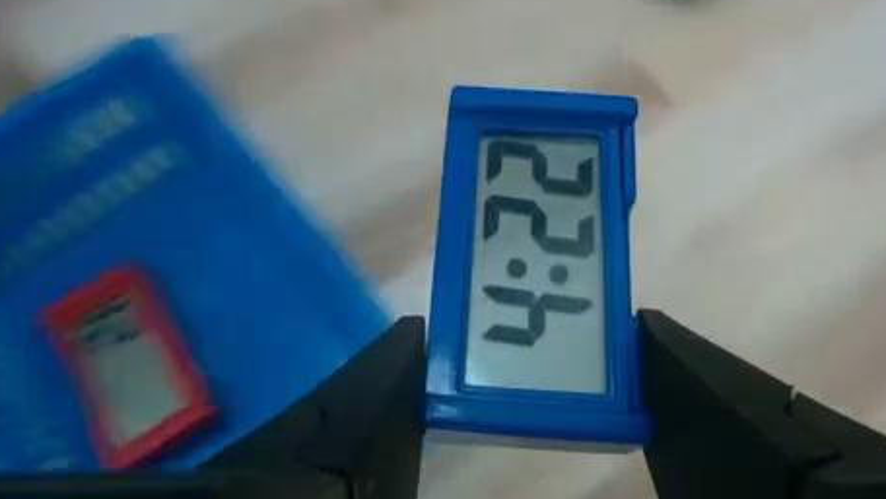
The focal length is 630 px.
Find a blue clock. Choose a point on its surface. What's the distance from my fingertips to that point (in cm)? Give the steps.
Where the fingertips would meet: at (534, 343), depth ≈ 11.0 cm
Blue clock: at (535, 350), depth ≈ 10.1 cm
Forward = object depth − fingertip depth = 10.1 − 11.0 = -0.9 cm
Right of the fingertips ≈ -0.1 cm
Down from the fingertips ≈ 0.0 cm
Distance = √(forward² + right² + down²) = √((-0.9)² + (-0.1)² + 0.0²) = 0.9 cm
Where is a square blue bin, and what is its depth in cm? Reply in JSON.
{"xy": [107, 179], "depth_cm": 22.2}
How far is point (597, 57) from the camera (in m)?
0.266
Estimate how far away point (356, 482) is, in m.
0.063
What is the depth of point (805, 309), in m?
0.224
